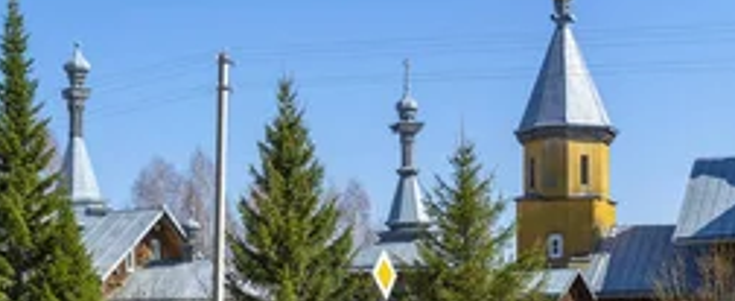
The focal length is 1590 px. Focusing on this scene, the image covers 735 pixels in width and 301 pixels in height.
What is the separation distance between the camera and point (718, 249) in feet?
153

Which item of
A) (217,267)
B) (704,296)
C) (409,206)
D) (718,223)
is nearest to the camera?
(217,267)

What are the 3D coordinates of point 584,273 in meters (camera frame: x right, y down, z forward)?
(6.84, 3.87, 49.82)

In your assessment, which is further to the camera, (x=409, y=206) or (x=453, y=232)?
(x=409, y=206)

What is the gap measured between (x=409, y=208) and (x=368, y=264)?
7.53 metres

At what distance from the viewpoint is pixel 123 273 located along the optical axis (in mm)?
51396

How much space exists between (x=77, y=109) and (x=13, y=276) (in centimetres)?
2117

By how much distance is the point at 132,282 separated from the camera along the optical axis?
50861 mm

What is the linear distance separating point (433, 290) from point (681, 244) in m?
17.5

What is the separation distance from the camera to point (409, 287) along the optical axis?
111ft

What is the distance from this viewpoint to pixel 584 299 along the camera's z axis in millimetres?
48992

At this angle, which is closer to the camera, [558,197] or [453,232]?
[453,232]

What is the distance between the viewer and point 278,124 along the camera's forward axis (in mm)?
34442

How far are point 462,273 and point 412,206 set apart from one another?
82.9 ft

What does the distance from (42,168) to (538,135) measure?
59.8 feet

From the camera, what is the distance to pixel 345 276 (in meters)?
34.5

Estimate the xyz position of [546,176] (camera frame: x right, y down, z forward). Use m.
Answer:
(5.90, 0.87, 52.13)

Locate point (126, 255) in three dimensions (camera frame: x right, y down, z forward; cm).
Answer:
(-752, 330, 5122)

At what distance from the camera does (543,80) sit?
172ft

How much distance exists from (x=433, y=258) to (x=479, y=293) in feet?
4.02

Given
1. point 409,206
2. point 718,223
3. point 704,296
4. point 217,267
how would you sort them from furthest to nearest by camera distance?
point 409,206 > point 718,223 > point 704,296 > point 217,267

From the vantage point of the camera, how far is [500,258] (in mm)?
33121
